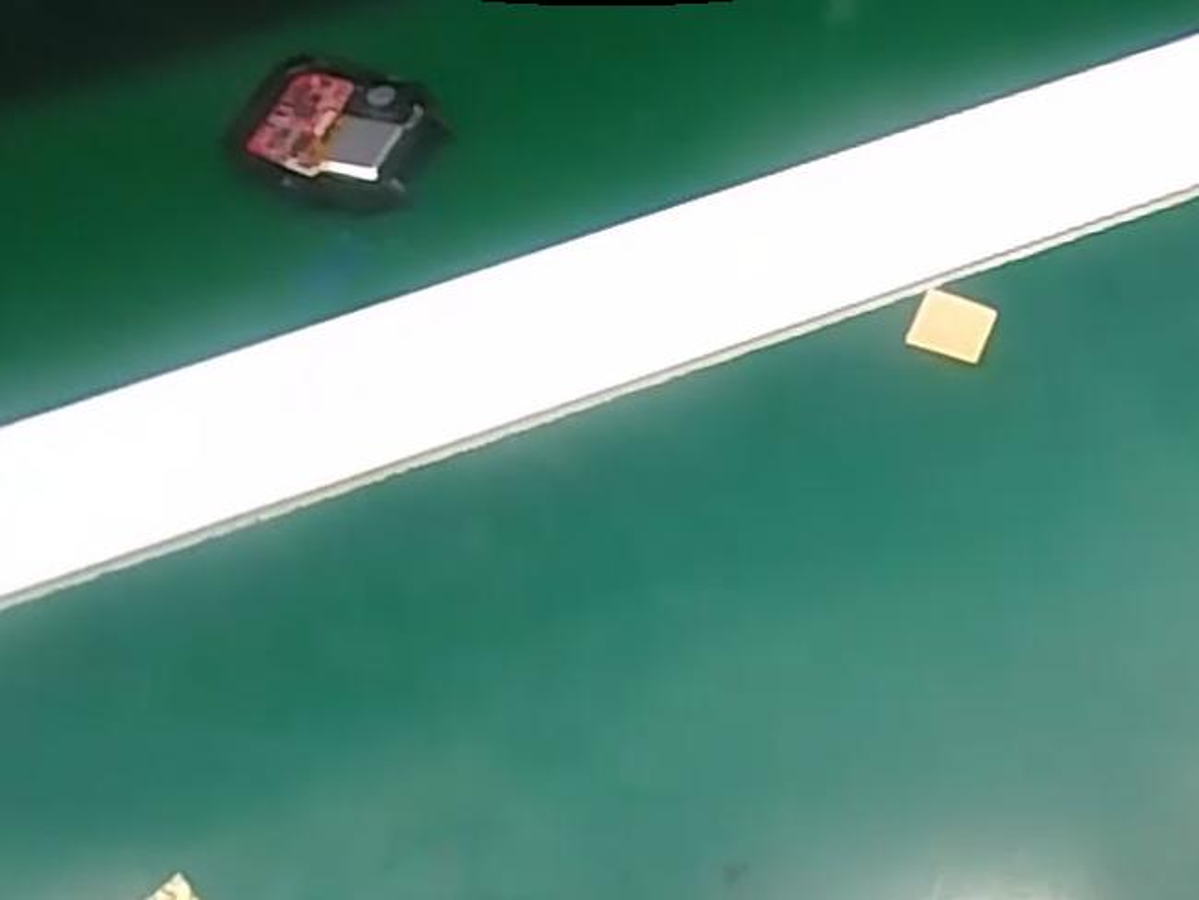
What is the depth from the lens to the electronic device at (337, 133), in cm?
28.6
